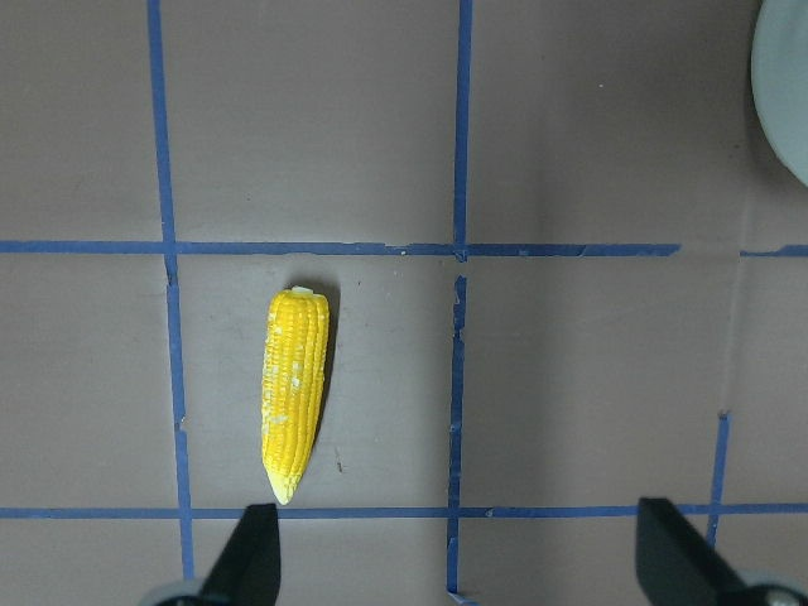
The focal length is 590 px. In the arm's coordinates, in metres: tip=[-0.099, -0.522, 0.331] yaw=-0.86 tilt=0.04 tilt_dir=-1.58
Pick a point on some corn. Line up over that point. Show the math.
Corn: at (298, 312)
Spot straight below the gripper: (412, 317)
Error right in the picture ≈ -0.088 m
Error up in the picture ≈ 0.013 m
Picture right, in the arm's axes = (cos(yaw), sin(yaw)) = (cos(-0.86), sin(-0.86)) = (0.652, -0.758)
Picture up, in the arm's axes = (-sin(yaw), cos(yaw)) = (0.758, 0.652)
Move = error right × picture right + error up × picture up = -0.088 × (0.652, -0.758) + 0.013 × (0.758, 0.652) = (-0.048, 0.075) m
Goal = tip + move = (-0.099, -0.522) + (-0.048, 0.075) = (-0.147, -0.447) m
Length of the move = √((-0.048)² + 0.075²) = 0.089 m
Lined up before the move (within 0.02 m)? 0.089 ≥ 0.02, so no
